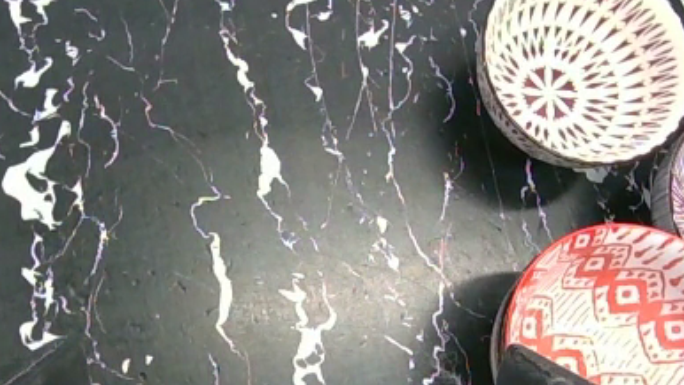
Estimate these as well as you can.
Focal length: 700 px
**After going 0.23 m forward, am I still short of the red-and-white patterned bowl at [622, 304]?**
Nope.

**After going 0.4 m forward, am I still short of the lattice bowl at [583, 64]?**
Nope.

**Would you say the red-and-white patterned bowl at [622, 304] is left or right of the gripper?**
Right.

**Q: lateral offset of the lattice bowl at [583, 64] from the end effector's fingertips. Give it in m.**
Right: 0.162 m.

